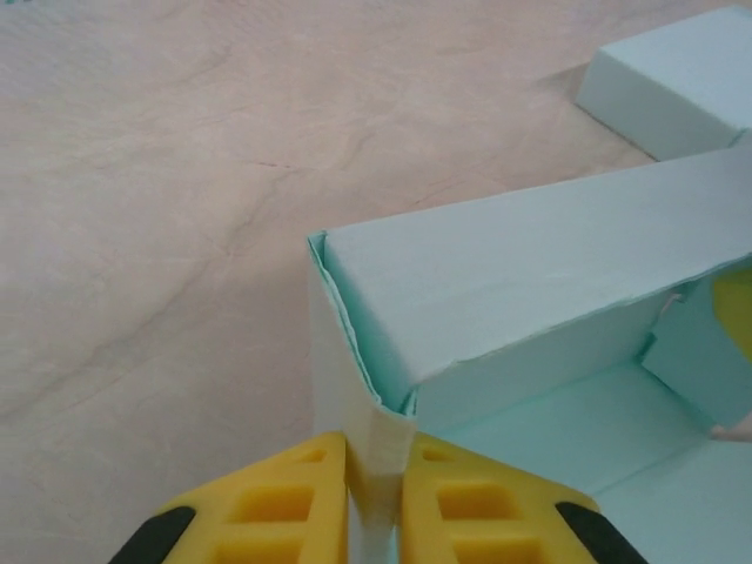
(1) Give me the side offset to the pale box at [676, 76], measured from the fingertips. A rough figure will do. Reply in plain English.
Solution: 187 mm to the right, approximately.
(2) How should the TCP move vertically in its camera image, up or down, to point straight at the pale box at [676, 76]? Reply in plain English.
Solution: Go up.
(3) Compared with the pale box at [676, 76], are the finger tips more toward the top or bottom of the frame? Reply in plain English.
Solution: The finger tips are closer to the bottom edge than the pale box at [676, 76].
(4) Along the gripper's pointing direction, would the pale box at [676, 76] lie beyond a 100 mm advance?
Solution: yes
